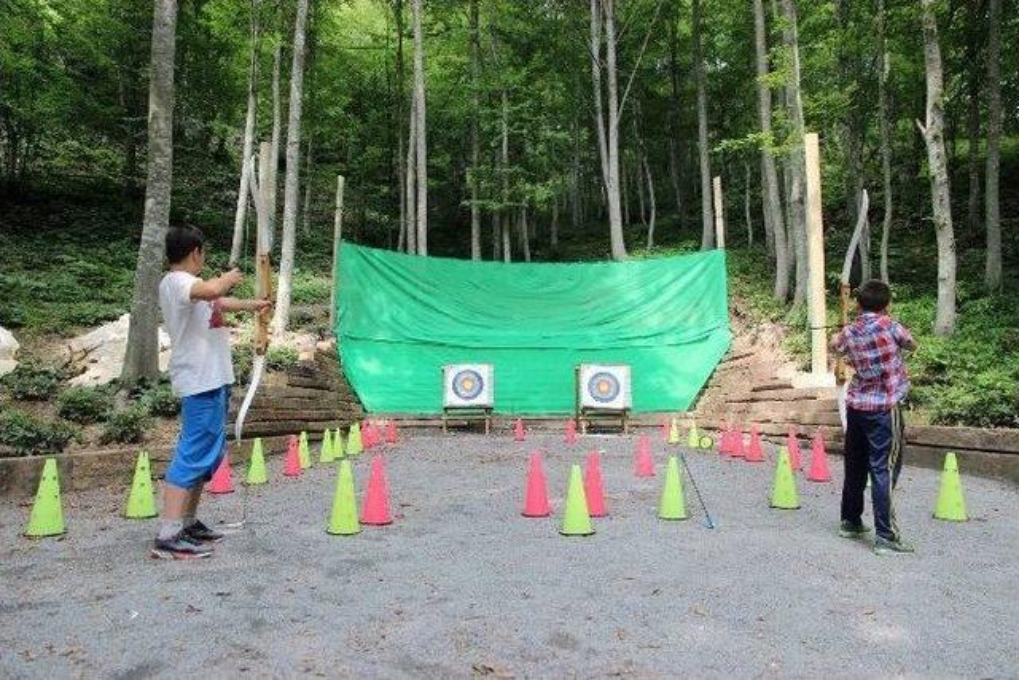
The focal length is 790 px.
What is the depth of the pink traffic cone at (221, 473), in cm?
665.6
